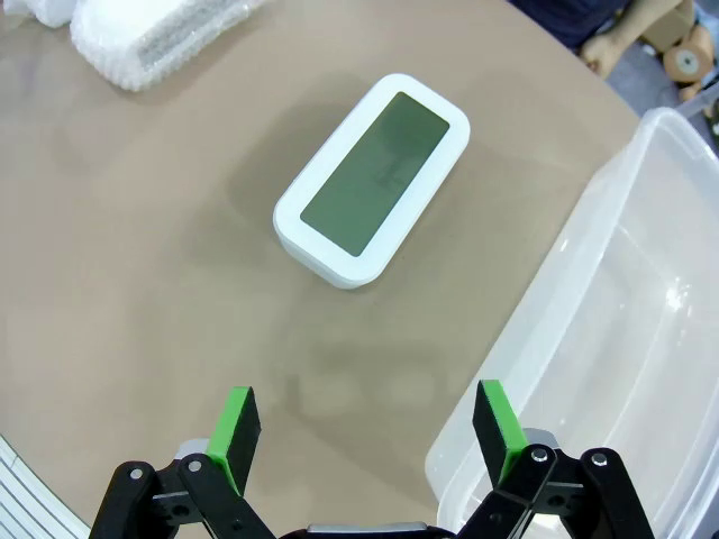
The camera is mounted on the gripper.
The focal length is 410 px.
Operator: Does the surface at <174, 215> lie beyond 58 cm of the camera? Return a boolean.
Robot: False
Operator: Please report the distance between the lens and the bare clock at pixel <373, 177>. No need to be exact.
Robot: Measured from the camera, the bare clock at pixel <373, 177> is 23 cm away.
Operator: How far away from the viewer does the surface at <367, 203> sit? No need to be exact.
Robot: The surface at <367, 203> lies at roughly 23 cm from the camera.
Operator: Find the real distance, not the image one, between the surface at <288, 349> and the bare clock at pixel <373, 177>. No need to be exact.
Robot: The actual distance between the surface at <288, 349> and the bare clock at pixel <373, 177> is close to 12 cm.
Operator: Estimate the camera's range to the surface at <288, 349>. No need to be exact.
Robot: From the lens, the surface at <288, 349> is about 26 cm away.
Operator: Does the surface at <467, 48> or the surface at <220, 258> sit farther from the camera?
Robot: Of the surface at <467, 48> and the surface at <220, 258>, the camera is farther from the surface at <467, 48>.
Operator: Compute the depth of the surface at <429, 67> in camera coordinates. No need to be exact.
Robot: Looking through the camera, the surface at <429, 67> is about 30 cm away.
